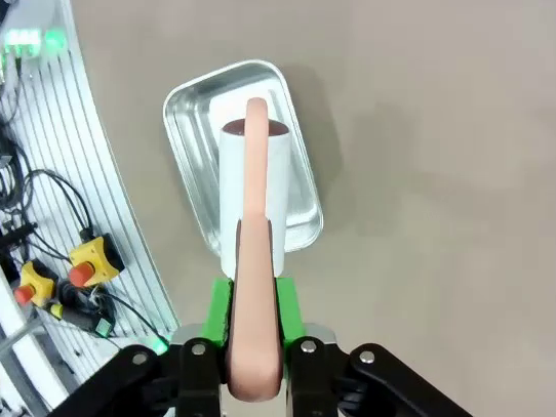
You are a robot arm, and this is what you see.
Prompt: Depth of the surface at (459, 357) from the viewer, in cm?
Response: around 41.8 centimetres

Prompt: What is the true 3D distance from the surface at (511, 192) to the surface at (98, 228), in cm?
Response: around 67.8 centimetres

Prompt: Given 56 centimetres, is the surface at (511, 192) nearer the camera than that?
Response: yes

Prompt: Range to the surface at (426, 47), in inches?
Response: around 13.0 inches

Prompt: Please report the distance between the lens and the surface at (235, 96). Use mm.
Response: around 385 millimetres

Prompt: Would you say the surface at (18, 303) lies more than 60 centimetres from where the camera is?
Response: yes

